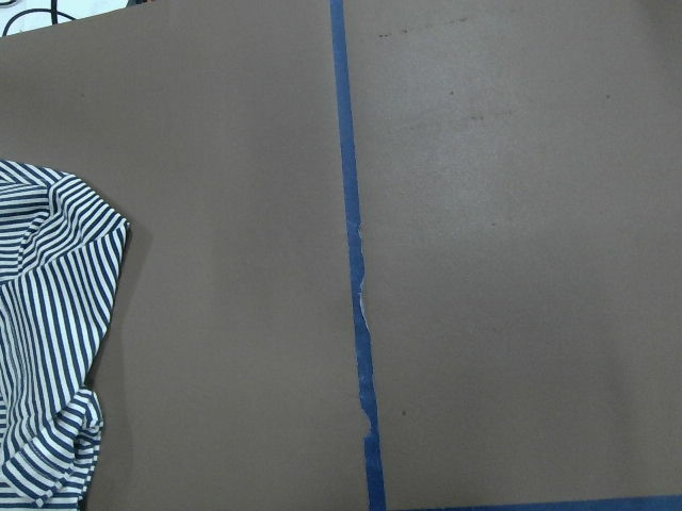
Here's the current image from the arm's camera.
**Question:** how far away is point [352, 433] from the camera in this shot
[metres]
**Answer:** 0.298 m.

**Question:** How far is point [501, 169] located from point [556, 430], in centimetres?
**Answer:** 16.2 cm.

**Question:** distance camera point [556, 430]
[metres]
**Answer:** 0.278 m.

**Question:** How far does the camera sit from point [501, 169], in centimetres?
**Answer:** 32.2 cm.

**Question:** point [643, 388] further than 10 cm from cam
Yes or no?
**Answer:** Yes.

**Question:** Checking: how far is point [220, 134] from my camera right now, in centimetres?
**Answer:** 37.0 cm.

